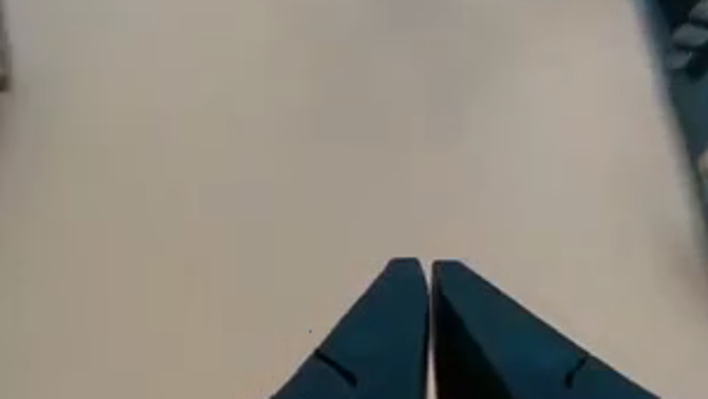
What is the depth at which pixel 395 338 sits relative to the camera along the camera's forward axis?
3.11 inches

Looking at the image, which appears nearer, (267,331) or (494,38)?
(267,331)

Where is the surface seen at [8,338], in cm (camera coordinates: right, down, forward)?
(-18.5, 7.4, 41.1)

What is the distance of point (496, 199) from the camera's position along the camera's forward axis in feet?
1.894

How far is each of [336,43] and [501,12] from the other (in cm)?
18.4

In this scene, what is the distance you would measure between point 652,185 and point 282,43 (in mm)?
329

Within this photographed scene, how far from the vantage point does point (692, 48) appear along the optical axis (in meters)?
0.912

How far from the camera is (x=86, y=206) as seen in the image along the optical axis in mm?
476

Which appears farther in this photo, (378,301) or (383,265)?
(383,265)

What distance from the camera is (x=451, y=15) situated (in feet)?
2.265

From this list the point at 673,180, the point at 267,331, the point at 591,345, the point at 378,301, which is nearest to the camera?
the point at 378,301

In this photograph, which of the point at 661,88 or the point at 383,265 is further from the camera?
the point at 661,88

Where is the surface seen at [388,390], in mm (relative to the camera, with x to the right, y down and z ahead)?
(3, 17, 68)

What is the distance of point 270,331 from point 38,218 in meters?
0.155

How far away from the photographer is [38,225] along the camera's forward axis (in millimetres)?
459

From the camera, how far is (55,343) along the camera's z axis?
41.7cm

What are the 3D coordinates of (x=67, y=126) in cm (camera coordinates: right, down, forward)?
(-19.0, -4.9, 50.4)

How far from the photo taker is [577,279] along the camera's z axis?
558mm

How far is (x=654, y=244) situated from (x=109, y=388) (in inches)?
16.43

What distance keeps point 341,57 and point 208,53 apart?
10.8 centimetres

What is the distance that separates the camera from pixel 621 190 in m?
0.624

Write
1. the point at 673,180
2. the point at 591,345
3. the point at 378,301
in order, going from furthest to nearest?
the point at 673,180, the point at 591,345, the point at 378,301

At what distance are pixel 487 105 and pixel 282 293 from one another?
0.260m
